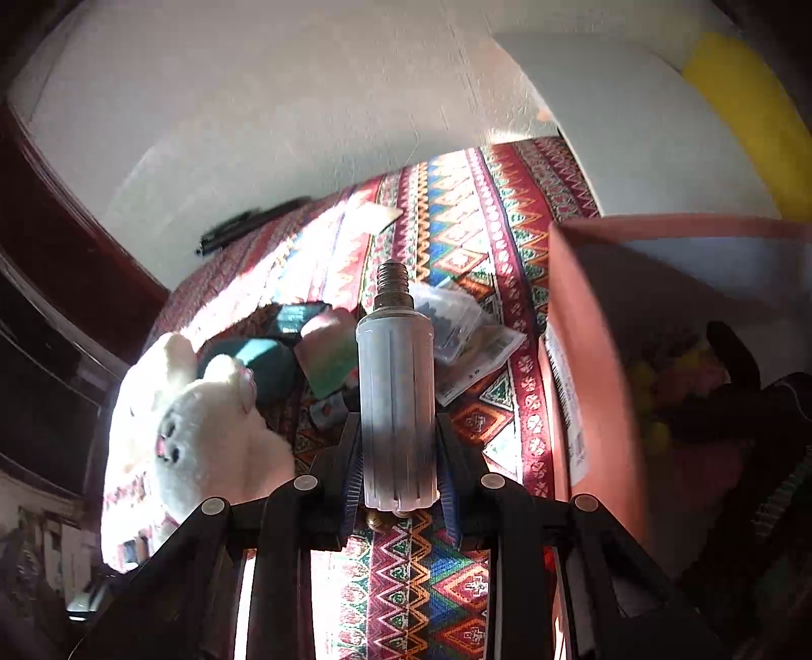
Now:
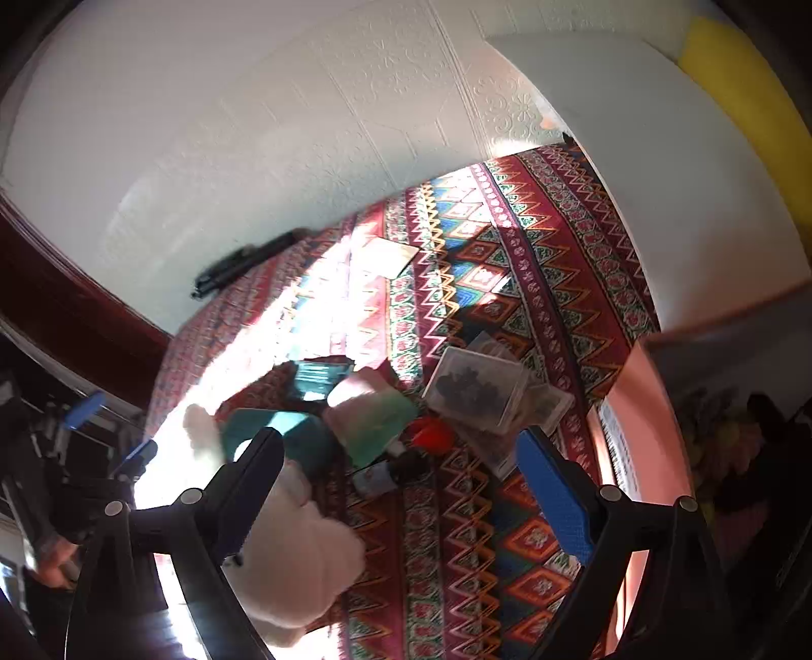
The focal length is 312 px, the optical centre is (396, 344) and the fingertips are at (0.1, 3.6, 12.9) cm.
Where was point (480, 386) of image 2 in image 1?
[436, 320]
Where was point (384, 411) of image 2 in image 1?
[347, 349]
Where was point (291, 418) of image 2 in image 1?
[261, 344]
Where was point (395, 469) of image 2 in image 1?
[348, 399]
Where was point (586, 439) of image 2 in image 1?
[538, 379]
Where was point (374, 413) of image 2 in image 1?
[337, 349]
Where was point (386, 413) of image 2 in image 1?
[349, 351]
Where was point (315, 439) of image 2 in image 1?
[280, 365]
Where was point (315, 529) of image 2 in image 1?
[252, 435]
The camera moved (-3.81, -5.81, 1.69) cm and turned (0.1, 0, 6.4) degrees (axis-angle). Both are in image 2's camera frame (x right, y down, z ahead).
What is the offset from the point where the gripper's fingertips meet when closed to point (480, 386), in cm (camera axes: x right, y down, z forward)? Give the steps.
Same point in image 1: (436, 320)
Lens distortion: small
Corrected for the turn = (436, 320) rotated by (-0.1, 0, -6.4) degrees = (433, 316)
Shift in y = 316 − 386 = -70 px
Pixels from centre = 316 − 344 = -28 px
Depth = (focal length × move down − pixels from centre × move ahead) ÷ shift = (312 × (-5.81) − (-28) × 1.69) ÷ (-70) = (-1812.72 − (-47.32)) ÷ (-70) = -1765.4 ÷ (-70) = 25.2 cm
Right of the camera ≈ 7.0 cm
Down from the camera ≈ 3.5 cm
From the fingertips = (right, down, depth) − fingertips = (7.0, 3.5, 25.2) − (0.1, 3.6, 12.9) = (6.9, -0.1, 12.3) cm
Would closing now pinch that exact spot? no
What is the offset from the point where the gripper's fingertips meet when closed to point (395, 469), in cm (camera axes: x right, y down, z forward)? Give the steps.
Same point in image 1: (348, 399)
Lens distortion: too large to triangulate
Depth by eye ≈ 24.3 cm
Right of the camera ≈ -0.1 cm
Down from the camera ≈ 10.3 cm
From the fingertips = (right, down, depth) − fingertips = (-0.1, 10.3, 24.3) − (0.1, 3.6, 12.9) = (-0.2, 6.7, 11.4) cm
Would closing now pinch that exact spot? no
